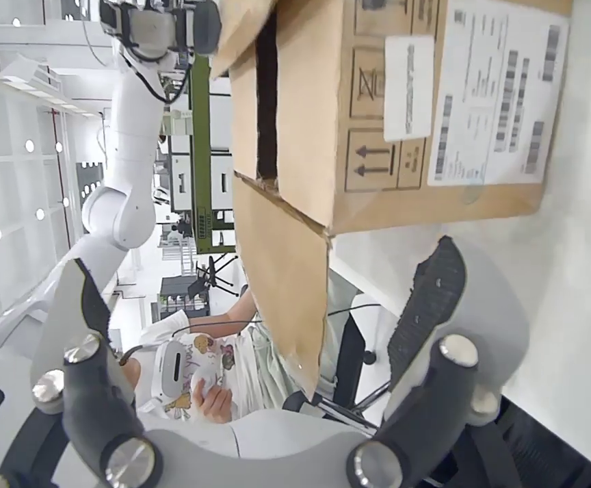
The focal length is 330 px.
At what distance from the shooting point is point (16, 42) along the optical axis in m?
4.378

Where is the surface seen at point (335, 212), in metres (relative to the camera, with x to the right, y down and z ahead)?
(0.021, -0.017, 0.180)

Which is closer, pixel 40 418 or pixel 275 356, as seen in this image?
pixel 40 418

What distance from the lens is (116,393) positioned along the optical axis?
0.230 ft

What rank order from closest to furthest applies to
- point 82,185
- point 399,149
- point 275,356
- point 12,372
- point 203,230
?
point 399,149, point 12,372, point 275,356, point 203,230, point 82,185

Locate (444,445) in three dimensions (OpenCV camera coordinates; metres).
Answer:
(0.029, 0.040, 0.064)

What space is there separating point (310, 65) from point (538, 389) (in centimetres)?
27.6

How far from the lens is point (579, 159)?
0.669ft

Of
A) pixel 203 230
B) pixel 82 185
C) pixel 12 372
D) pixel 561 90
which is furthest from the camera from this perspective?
pixel 82 185

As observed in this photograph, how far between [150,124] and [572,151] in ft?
1.786

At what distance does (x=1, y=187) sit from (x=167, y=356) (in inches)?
237.86

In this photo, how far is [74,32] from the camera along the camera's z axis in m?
4.675

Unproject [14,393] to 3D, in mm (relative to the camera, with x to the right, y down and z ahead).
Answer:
(-289, 154, 301)

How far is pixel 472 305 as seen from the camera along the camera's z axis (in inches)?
3.19

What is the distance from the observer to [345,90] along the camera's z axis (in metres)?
0.161

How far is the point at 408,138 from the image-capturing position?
179 millimetres

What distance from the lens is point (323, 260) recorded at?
0.636 feet

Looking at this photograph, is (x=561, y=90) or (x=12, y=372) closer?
(x=561, y=90)

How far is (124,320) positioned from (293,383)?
6484mm

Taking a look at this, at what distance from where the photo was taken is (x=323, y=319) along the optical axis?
20.3cm

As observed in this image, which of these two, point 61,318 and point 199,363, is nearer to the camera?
point 61,318

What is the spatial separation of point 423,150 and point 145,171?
516 millimetres

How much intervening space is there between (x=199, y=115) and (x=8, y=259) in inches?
236.17
